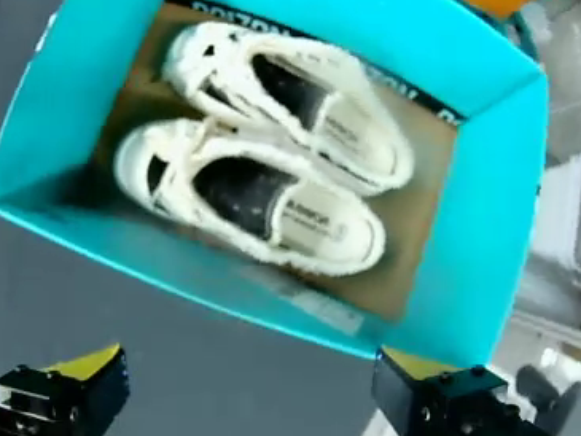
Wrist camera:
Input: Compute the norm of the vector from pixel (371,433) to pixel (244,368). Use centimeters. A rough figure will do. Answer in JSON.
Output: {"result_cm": 115}
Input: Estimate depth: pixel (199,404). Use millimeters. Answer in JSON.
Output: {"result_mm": 334}
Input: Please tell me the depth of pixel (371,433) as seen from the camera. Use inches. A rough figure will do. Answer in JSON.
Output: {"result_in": 45}
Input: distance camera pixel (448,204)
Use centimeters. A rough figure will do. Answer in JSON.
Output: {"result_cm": 35}
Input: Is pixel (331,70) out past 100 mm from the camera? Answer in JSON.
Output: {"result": true}
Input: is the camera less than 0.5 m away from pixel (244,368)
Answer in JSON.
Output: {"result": true}
